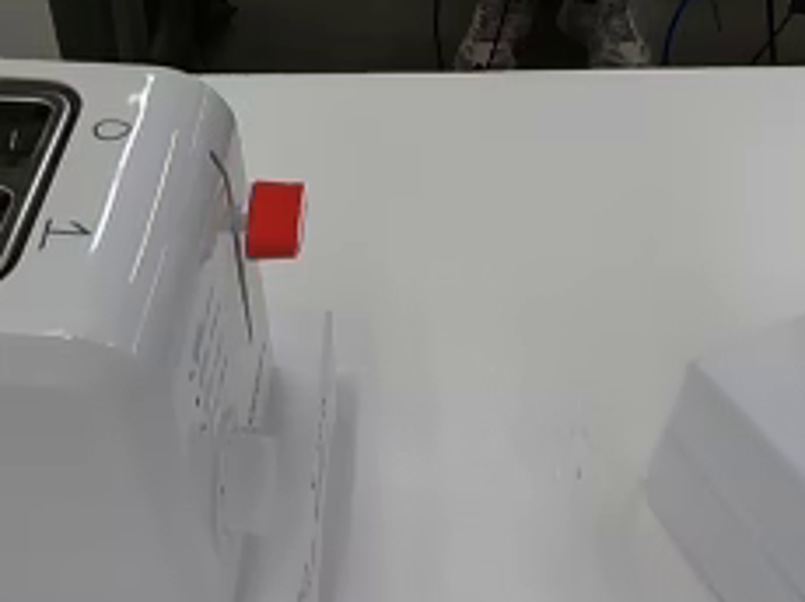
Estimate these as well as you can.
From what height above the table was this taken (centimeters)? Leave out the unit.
46.3
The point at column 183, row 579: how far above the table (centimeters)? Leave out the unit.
11.0
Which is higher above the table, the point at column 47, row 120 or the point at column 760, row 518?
point at column 47, row 120
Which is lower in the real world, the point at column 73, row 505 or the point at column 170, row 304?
point at column 73, row 505
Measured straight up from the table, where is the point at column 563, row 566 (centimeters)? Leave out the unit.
0.0
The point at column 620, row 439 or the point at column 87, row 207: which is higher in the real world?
point at column 87, row 207
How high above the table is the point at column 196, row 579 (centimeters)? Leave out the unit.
10.5
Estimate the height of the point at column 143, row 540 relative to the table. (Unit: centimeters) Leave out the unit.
13.7
